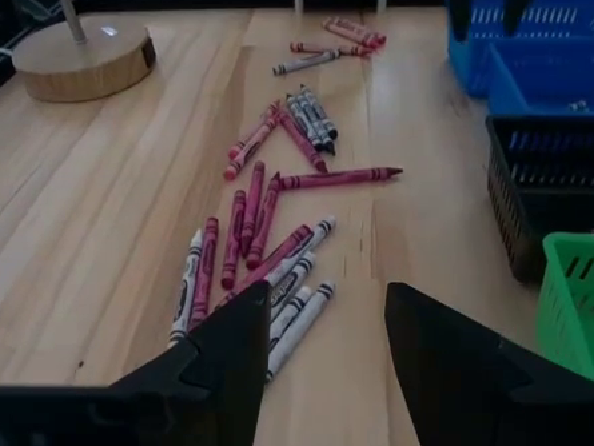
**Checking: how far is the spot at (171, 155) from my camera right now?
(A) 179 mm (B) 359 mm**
B

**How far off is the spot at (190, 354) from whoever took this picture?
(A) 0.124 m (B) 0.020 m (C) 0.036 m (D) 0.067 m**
D

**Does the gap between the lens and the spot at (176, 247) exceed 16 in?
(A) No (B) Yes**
A

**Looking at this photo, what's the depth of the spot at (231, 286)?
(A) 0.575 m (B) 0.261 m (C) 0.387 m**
B

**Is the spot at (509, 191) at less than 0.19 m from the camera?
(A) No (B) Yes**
A

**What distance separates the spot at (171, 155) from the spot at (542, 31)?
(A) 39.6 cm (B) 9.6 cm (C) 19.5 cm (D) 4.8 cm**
A

